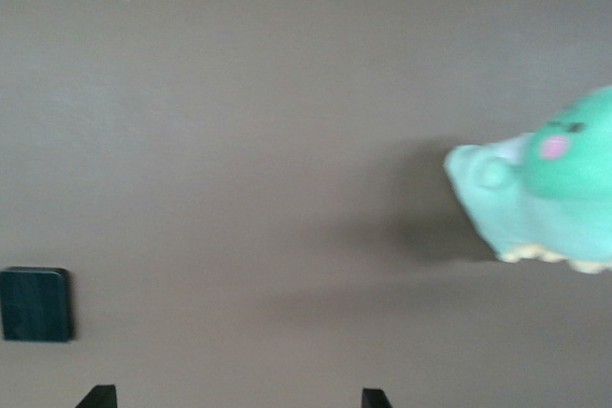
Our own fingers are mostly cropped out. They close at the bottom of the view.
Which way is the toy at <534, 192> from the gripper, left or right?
right
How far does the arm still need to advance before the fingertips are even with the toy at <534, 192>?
approx. 157 millimetres
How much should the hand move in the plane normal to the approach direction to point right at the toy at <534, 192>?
right by 212 millimetres and up by 83 millimetres
